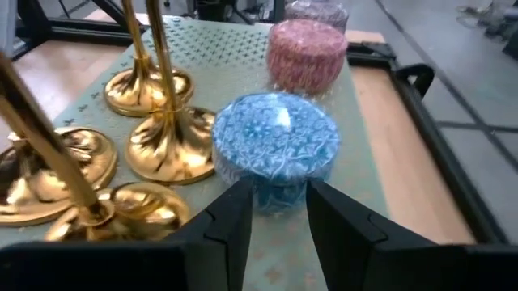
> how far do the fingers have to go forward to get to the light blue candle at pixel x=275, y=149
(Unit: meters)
0.016
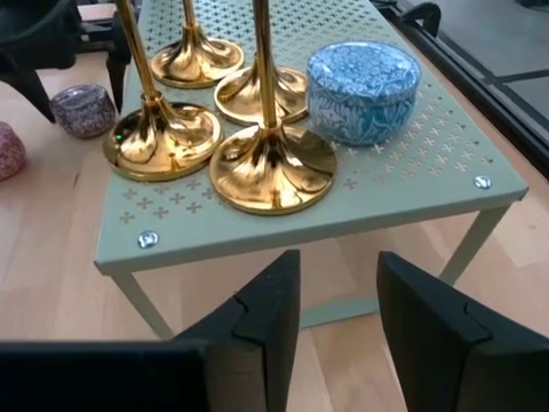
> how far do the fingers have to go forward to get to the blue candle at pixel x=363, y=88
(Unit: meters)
0.100
